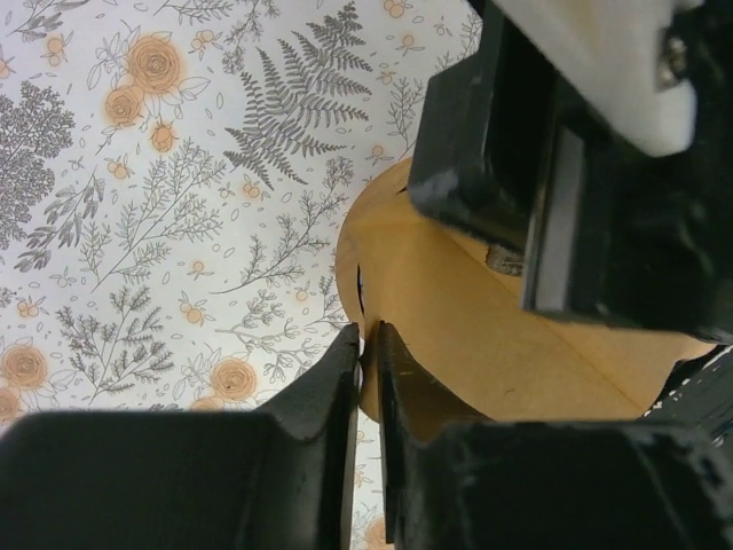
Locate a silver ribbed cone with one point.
I can't see the silver ribbed cone here.
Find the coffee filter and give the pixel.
481,332
